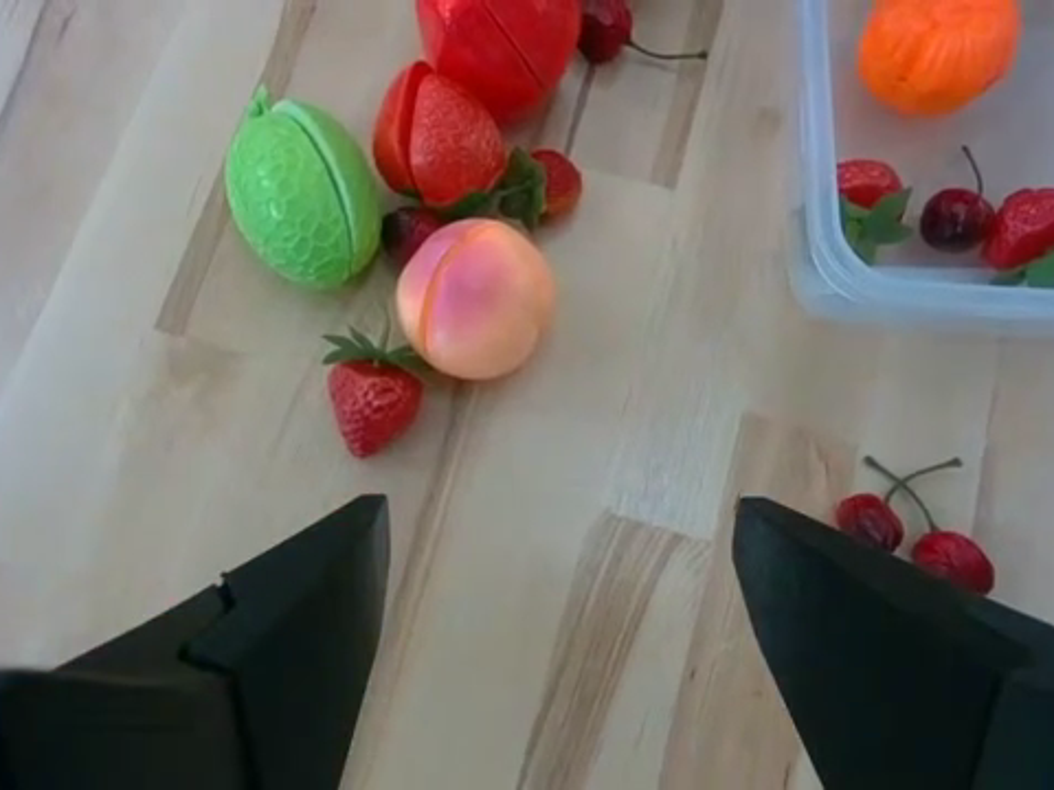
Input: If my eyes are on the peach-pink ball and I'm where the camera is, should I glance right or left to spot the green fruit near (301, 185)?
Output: Left
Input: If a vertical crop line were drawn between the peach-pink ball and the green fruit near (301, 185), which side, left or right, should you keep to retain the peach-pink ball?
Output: Right
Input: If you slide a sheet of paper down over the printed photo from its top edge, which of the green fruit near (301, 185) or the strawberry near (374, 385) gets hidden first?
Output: The green fruit
